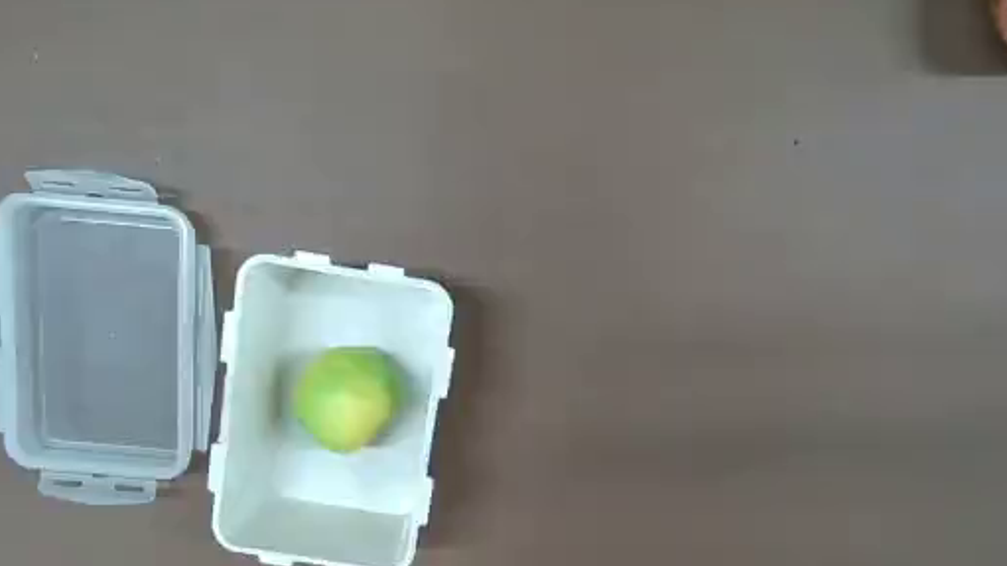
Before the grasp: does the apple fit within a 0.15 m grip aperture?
Yes
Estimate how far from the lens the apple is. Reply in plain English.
The estimated depth of the apple from the camera is 0.577 m.
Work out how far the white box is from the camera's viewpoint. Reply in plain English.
From the viewpoint of this photo, the white box is 0.570 m away.
